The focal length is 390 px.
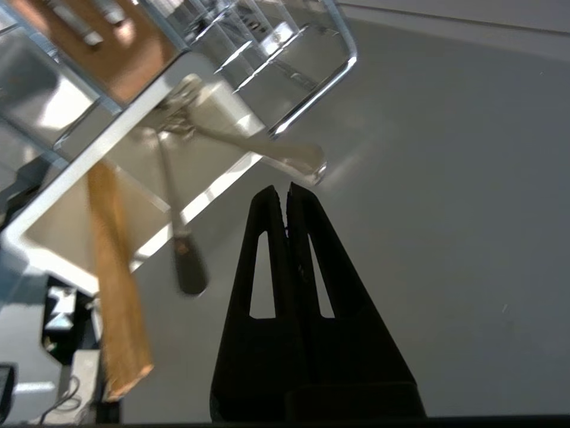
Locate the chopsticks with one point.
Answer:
(115,285)

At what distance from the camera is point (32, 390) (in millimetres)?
682

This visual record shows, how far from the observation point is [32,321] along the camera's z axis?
24.20 inches

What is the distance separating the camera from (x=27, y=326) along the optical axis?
615mm

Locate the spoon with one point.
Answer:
(180, 238)

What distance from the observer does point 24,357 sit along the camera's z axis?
64.1cm

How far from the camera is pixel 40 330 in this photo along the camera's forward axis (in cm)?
63.0

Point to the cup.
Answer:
[70,238]
